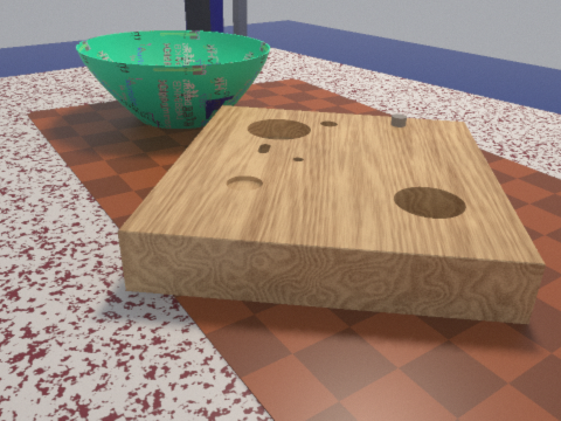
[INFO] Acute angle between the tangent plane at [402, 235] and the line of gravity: 90 degrees
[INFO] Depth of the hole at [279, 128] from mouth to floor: 14 millimeters
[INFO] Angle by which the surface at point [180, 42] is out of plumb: 25 degrees
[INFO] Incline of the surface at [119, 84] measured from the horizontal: 58 degrees
